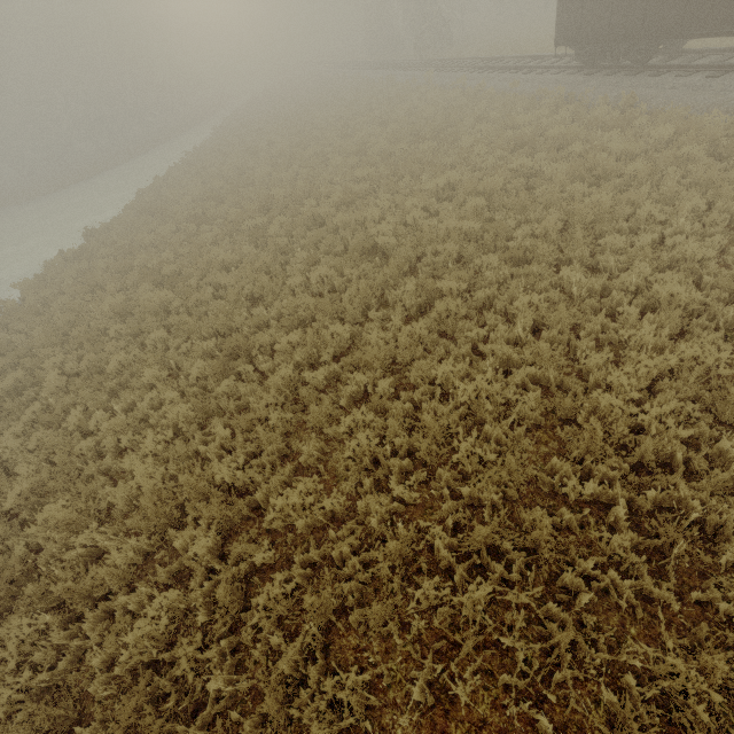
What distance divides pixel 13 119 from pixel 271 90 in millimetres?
30249

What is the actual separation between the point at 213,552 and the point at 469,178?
12333 millimetres

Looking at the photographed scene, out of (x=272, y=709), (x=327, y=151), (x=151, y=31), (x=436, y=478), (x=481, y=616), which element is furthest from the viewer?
(x=151, y=31)

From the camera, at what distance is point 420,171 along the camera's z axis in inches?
528

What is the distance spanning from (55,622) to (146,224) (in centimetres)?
1749

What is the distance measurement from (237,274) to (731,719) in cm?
1173

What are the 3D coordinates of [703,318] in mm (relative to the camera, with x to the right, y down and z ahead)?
(5209, -754, 5680)

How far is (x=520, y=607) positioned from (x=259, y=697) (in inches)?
119

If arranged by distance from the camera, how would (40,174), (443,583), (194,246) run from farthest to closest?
(40,174) > (194,246) > (443,583)

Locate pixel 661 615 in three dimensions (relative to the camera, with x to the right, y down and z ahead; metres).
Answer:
(2.82, 2.38, 3.52)

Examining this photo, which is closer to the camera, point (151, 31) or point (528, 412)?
point (528, 412)

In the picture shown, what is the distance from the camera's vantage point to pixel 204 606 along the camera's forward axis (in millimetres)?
4707

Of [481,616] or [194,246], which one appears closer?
[481,616]

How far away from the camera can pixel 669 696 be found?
3.28m

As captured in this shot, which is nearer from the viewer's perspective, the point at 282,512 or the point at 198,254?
the point at 282,512

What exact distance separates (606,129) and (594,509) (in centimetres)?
1234

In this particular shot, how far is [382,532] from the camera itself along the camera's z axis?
4.93m

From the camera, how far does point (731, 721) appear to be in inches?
122

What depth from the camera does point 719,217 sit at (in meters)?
7.11

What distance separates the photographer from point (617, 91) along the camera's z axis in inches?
518

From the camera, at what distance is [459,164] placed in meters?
13.0

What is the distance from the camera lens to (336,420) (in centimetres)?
654
